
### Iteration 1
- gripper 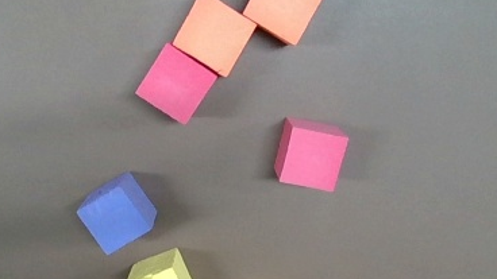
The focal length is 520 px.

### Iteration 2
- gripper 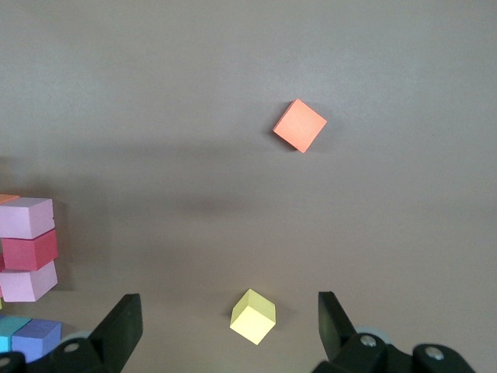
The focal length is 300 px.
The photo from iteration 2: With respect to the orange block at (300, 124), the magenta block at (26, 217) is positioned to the left in the frame.
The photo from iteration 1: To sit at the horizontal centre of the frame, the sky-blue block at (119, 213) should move right.
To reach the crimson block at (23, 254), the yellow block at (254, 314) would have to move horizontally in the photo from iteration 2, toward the left.
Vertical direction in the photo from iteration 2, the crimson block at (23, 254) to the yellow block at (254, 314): down.
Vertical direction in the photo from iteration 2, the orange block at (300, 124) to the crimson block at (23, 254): down.
